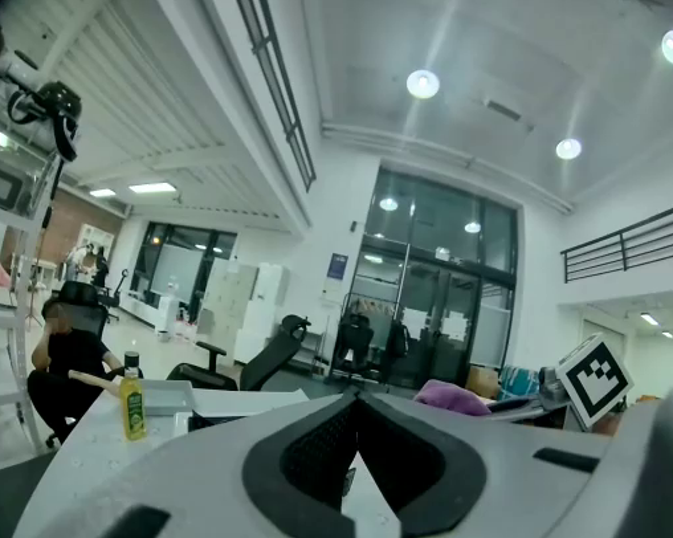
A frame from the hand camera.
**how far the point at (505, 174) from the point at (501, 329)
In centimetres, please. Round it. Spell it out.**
three hundred thirty-eight centimetres

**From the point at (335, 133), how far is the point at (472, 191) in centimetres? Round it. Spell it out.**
three hundred thirty-one centimetres

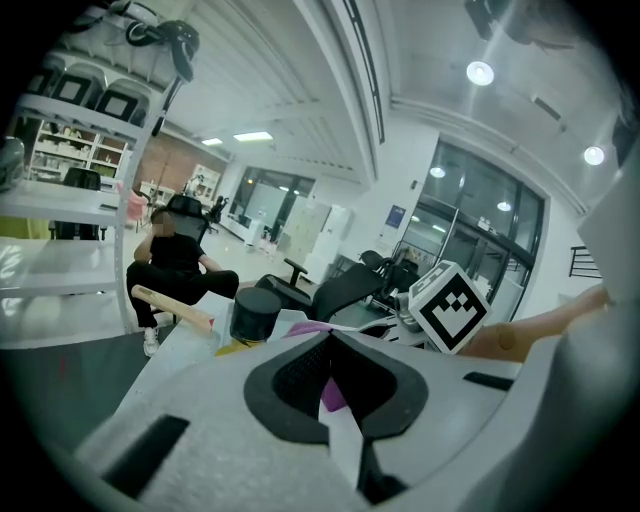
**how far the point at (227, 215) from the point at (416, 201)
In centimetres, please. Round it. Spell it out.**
five hundred seventy-one centimetres

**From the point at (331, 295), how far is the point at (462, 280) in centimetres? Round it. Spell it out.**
one hundred six centimetres

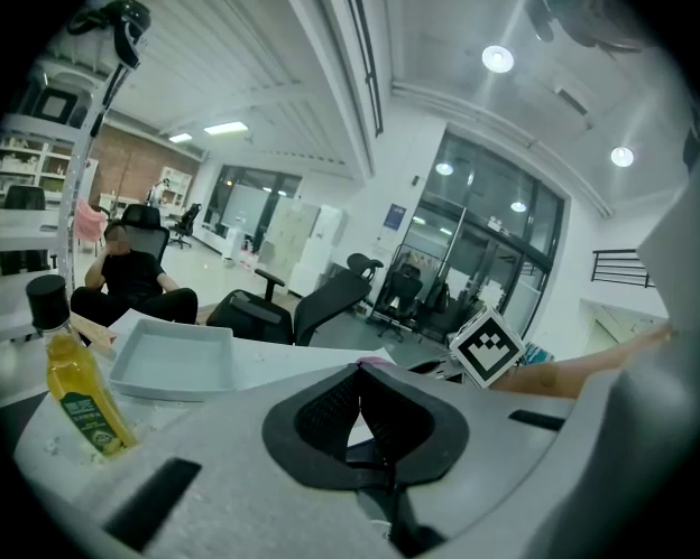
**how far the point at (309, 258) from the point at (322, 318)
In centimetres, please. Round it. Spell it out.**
two hundred twelve centimetres

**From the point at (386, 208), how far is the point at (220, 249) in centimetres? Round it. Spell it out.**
four hundred fifteen centimetres

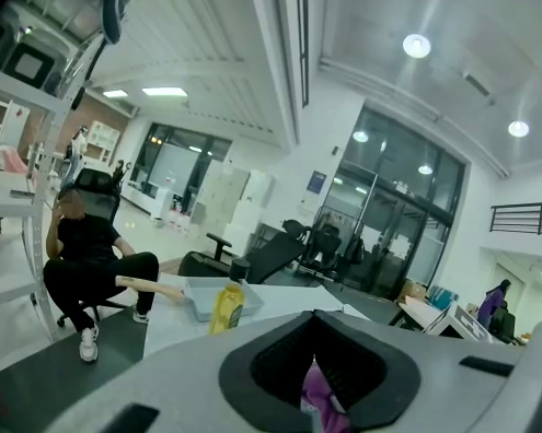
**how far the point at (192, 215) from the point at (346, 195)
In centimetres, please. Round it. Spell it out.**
three hundred twenty centimetres

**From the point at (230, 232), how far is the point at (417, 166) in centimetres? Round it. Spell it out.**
four hundred sixty-eight centimetres

